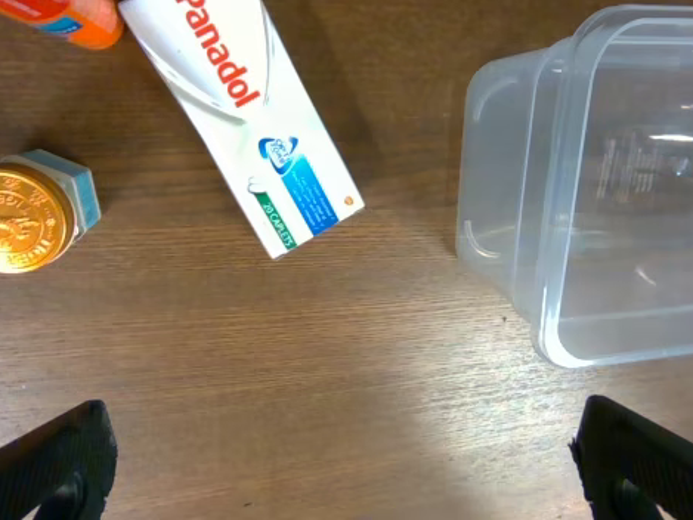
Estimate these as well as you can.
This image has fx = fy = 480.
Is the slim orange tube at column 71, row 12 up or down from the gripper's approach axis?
up
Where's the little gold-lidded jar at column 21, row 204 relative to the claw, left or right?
left
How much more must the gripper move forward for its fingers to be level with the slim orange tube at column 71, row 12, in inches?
3.5
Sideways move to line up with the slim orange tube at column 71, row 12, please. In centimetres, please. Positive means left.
8.3
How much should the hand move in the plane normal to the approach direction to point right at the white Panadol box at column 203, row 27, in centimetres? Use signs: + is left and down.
(5.7, -7.0)
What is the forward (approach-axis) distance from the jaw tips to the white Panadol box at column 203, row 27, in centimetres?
13.7
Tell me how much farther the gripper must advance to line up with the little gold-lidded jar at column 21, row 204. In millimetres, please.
88
